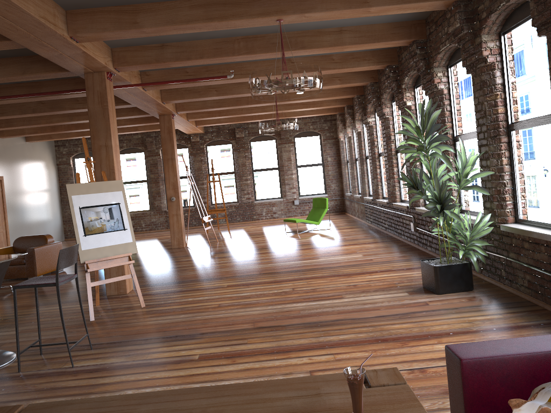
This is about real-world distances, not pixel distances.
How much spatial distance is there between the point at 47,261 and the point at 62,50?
483 centimetres

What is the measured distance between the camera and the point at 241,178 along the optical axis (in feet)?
51.8

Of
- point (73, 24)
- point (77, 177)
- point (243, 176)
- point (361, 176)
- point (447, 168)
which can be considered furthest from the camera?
point (243, 176)

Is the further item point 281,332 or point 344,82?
point 344,82

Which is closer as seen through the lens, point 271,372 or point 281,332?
point 271,372

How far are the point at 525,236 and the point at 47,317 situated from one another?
5362 millimetres

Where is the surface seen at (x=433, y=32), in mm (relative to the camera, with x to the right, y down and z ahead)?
(2096, -2011, 6304)

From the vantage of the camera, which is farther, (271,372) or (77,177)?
(77,177)

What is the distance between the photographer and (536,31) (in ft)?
14.4

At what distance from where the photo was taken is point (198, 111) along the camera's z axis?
1110 cm

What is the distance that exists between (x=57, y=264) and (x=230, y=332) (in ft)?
5.41

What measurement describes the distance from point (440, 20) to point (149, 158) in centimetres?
1162

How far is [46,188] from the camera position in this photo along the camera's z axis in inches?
583

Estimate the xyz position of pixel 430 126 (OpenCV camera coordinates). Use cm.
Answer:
(164, -62, 505)

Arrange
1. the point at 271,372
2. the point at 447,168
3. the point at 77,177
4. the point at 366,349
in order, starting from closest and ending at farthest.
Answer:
the point at 271,372 < the point at 366,349 < the point at 77,177 < the point at 447,168

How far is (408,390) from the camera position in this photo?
1.82 meters

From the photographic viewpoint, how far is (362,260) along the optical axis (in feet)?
24.2

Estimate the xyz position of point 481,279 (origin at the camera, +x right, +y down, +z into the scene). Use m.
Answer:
(2.39, 1.11, 5.53)

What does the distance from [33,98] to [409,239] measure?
6929 millimetres

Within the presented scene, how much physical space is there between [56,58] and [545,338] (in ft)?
18.7

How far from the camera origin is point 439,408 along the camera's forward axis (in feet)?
8.96

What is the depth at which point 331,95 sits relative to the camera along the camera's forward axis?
36.0ft

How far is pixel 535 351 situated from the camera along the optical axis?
6.42 ft
